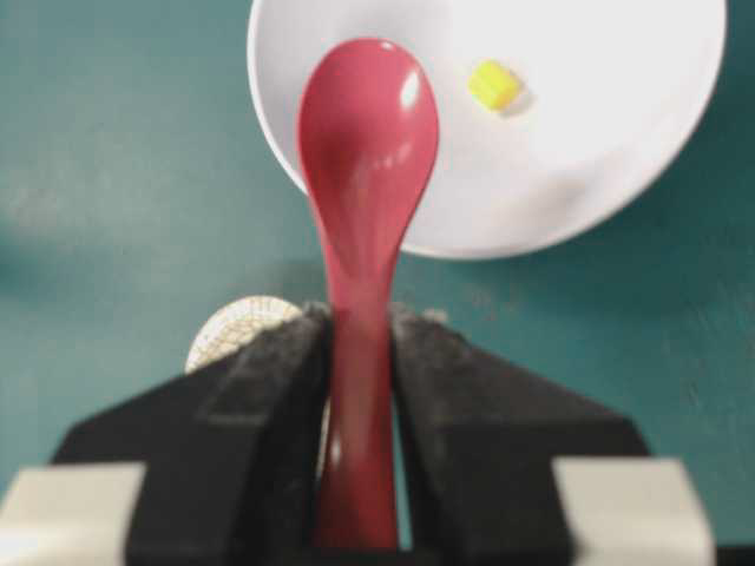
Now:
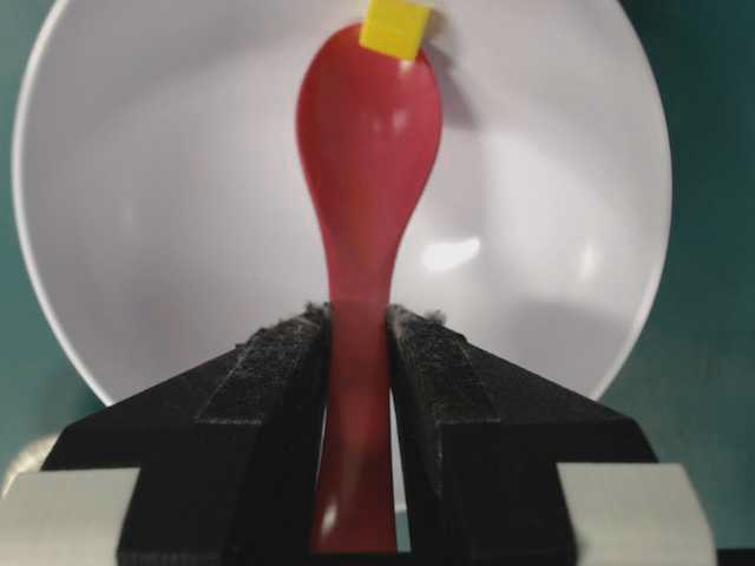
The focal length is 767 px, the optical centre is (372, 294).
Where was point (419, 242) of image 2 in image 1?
[539, 99]
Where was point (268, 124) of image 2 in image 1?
[419, 22]
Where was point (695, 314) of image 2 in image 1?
out of view
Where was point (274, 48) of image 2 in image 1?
out of view
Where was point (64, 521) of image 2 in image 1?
on the gripper
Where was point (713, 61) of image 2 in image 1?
out of view
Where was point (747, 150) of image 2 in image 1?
out of view
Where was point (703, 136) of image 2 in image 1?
out of view
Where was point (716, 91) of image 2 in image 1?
out of view
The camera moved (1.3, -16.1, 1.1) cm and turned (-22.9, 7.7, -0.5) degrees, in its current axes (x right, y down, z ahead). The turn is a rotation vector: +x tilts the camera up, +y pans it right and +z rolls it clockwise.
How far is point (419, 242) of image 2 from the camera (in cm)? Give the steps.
Match in image 1: (539, 99)
Lens distortion: small
Corrected for the turn = (539, 99) rotated by (22.9, -7.7, 0.5) degrees = (459, -276)
Parallax in y = -276 - 242 = -518 px
Pixels from centre = -276 - 294 = -570 px
Depth = (focal length × move down - pixels from centre × move ahead) / parallax = (767 × (-16.1) - (-570) × 1.1) / (-518) = (-12348.7 - (-627)) / (-518) = -11721.7 / (-518) = 22.6 cm
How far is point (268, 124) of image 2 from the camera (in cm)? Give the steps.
Match in image 1: (419, 22)
Lens distortion: small
Corrected for the turn = (419, 22) rotated by (22.9, -7.7, 0.5) degrees = (318, -408)
Parallax in y = -408 - 124 = -532 px
Pixels from centre = -408 - 294 = -702 px
Depth = (focal length × move down - pixels from centre × move ahead) / parallax = (767 × (-16.1) - (-702) × 1.1) / (-532) = (-12348.7 - (-772.2)) / (-532) = -11576.5 / (-532) = 21.8 cm
